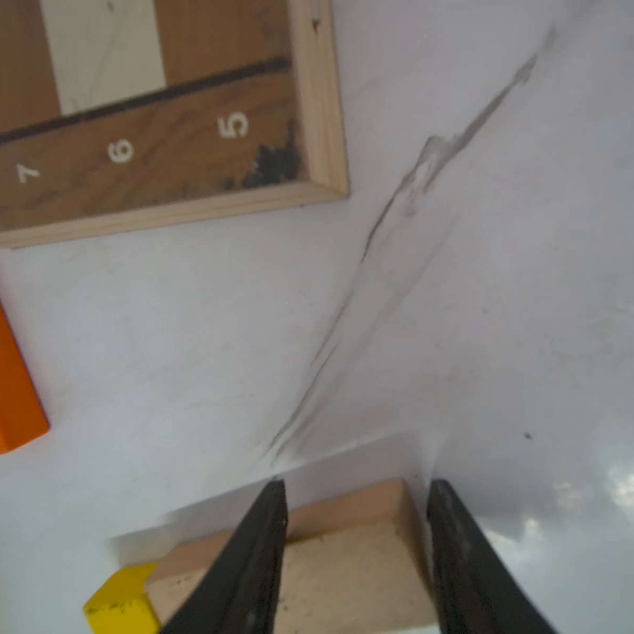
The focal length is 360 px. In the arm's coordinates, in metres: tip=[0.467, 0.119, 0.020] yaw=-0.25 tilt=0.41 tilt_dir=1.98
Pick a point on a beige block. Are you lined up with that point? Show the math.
Beige block: at (342, 571)
Spot straight below the gripper: (356, 506)
Error right in the image: about -0.001 m
Error up in the image: about -0.009 m
Image right, in the arm's axes = (cos(yaw), sin(yaw)) = (cos(-0.25), sin(-0.25)) = (0.969, -0.247)
Image up, in the arm's axes = (-sin(yaw), cos(yaw)) = (0.247, 0.969)
Move = error right * image right + error up * image up = -0.001 * (0.969, -0.247) + (-0.009) * (0.247, 0.969) = (-0.003, -0.008) m
New position = tip + move = (0.467, 0.119) + (-0.003, -0.008) = (0.464, 0.111) m
Length of the move = sqrt((-0.003)^2 + (-0.008)^2) = 0.009 m
Lined up (within 0.02 m)? 0.009 < 0.02, so yes
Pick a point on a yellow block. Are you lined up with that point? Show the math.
Yellow block: at (123, 604)
Spot straight below the gripper: (356, 506)
Error right in the image: about -0.073 m
Error up in the image: about -0.040 m
Image right, in the arm's axes = (cos(yaw), sin(yaw)) = (cos(-0.25), sin(-0.25)) = (0.969, -0.247)
Image up, in the arm's axes = (-sin(yaw), cos(yaw)) = (0.247, 0.969)
Move = error right * image right + error up * image up = -0.073 * (0.969, -0.247) + (-0.040) * (0.247, 0.969) = (-0.081, -0.021) m
New position = tip + move = (0.467, 0.119) + (-0.081, -0.021) = (0.386, 0.098) m
Length of the move = sqrt((-0.081)^2 + (-0.021)^2) = 0.084 m
Lined up (within 0.02 m)? 0.084 >= 0.02, so no
